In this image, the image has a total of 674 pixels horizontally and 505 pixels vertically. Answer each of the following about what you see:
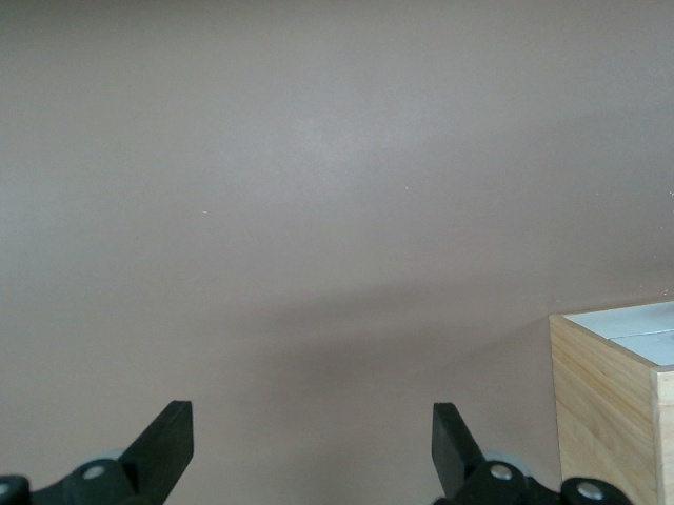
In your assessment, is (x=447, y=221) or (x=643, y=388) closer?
(x=643, y=388)

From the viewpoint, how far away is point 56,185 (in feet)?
1.85

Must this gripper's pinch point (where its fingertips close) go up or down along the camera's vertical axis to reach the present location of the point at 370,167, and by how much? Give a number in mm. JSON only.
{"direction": "up", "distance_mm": 183}

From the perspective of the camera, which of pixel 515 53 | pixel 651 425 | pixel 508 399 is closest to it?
pixel 651 425

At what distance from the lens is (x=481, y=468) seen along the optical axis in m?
0.11

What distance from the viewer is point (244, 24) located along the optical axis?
1.731 ft

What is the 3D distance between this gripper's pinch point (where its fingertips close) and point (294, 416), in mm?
475

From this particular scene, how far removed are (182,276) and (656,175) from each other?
2.187ft

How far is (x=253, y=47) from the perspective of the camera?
1.744 ft

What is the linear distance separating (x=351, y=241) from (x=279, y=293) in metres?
0.12

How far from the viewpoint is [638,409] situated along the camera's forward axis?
40.7cm

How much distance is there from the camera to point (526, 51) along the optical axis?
526 mm

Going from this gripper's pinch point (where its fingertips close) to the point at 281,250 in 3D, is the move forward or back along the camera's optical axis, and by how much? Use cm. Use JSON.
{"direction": "forward", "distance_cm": 40.6}

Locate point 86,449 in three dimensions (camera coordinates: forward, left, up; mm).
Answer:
(616, 386, -294)

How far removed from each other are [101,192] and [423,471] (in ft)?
2.03

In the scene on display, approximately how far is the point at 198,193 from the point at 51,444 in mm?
450

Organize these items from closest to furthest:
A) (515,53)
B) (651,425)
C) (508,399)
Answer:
(651,425)
(515,53)
(508,399)

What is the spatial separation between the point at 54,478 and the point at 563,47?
95.5cm

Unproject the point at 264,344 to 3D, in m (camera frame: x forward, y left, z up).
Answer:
(0.590, 0.109, -0.127)

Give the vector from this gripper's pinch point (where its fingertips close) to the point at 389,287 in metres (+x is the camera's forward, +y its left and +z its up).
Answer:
(0.411, -0.079, 0.019)

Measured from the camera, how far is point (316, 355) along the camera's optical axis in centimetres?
59.0

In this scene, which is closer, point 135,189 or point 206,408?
point 135,189

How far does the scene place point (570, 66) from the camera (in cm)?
52.8

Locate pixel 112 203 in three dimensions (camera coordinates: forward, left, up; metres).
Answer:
(0.565, 0.318, 0.075)

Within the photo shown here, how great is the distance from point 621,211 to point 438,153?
10.50 inches

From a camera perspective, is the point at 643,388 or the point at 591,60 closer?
the point at 643,388

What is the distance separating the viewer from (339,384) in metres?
0.59
